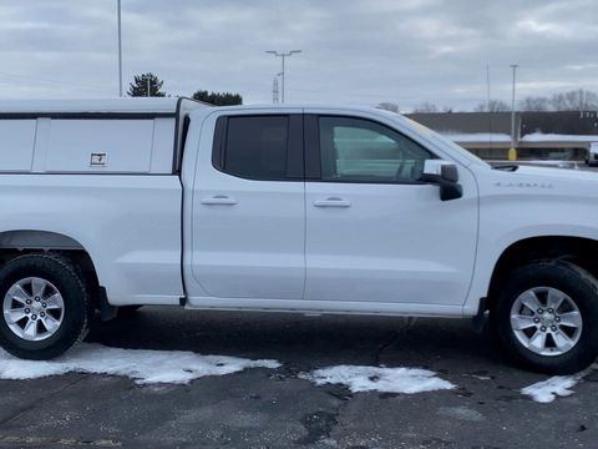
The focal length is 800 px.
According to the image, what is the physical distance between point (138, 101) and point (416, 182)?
7.31 ft

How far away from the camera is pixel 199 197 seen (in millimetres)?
6043

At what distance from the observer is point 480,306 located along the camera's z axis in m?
5.94

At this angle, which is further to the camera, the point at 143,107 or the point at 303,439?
the point at 143,107

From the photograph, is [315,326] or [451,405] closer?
[451,405]

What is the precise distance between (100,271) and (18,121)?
1366 millimetres

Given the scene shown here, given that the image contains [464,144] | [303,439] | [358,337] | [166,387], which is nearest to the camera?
[303,439]

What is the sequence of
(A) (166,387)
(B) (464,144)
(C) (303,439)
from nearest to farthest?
(C) (303,439) < (A) (166,387) < (B) (464,144)

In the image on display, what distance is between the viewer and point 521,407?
17.3ft

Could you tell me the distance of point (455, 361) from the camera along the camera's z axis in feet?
20.9

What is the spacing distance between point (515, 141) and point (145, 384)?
69.7 metres

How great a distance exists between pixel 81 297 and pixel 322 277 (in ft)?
6.29

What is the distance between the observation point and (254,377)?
5939 millimetres

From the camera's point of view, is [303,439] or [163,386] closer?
[303,439]

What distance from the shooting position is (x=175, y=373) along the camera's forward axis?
6.01 metres

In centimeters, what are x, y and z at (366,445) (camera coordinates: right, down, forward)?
(39, 128, 462)

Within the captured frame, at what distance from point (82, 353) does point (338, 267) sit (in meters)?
2.31

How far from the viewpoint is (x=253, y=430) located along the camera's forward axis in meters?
4.86

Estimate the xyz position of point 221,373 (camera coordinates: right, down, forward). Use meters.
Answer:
(-0.59, 1.13, 6.03)

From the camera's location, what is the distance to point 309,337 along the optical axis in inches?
281

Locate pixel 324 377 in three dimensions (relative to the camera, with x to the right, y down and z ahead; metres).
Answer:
(0.19, 1.13, 5.91)

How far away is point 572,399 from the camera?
543 cm

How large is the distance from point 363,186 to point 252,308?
1280mm
